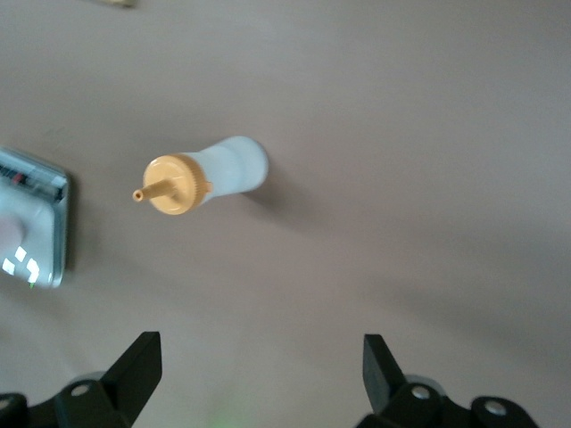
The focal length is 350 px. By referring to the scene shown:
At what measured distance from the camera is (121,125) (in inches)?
19.05

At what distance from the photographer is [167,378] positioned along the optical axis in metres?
0.59

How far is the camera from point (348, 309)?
17.65 inches

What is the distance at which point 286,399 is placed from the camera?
0.52 metres

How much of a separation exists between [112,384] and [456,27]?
39.6cm

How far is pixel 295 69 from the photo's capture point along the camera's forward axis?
0.39 metres

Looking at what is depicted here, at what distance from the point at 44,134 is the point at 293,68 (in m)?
0.41

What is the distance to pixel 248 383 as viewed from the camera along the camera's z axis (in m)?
0.53

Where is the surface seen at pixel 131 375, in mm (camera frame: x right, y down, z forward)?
(-55, 57, 121)

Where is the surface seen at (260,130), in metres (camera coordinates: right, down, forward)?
(-0.033, -0.104, 0.423)

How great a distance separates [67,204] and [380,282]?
0.48 m

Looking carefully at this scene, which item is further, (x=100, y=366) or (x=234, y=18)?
(x=100, y=366)

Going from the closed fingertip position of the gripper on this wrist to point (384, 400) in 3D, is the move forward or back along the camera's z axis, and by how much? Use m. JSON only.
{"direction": "back", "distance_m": 0.049}

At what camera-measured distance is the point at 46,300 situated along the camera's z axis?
2.060 ft

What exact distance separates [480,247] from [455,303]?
0.07 meters

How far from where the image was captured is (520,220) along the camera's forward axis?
1.185 ft

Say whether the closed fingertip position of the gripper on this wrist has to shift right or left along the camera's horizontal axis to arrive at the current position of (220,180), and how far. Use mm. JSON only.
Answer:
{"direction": "left", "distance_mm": 52}

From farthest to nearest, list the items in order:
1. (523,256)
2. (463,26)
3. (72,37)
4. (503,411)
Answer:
(72,37) → (523,256) → (463,26) → (503,411)

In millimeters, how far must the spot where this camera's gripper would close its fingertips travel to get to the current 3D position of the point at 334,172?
276

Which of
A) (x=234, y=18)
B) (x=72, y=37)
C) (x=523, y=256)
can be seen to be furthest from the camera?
(x=72, y=37)

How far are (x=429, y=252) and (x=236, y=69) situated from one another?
314 millimetres

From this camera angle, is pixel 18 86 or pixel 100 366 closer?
pixel 18 86

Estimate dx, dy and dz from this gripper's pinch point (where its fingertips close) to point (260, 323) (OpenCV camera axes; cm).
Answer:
(-2.8, 9.5, 33.2)

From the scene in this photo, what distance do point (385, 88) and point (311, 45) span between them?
0.10 m

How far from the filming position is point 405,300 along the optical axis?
42.1cm

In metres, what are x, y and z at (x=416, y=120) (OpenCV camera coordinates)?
(0.137, -0.101, 0.368)

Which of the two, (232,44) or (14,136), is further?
(14,136)
